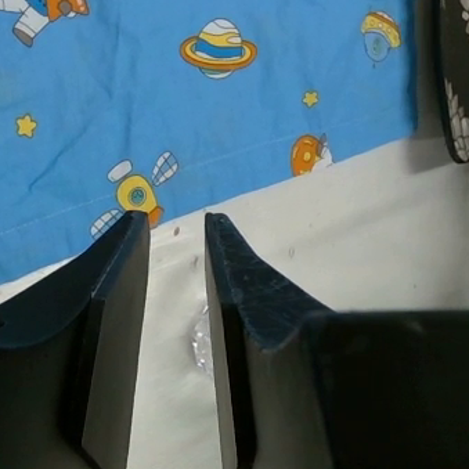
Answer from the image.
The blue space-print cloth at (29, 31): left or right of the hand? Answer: left
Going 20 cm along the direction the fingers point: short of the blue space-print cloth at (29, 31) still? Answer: no
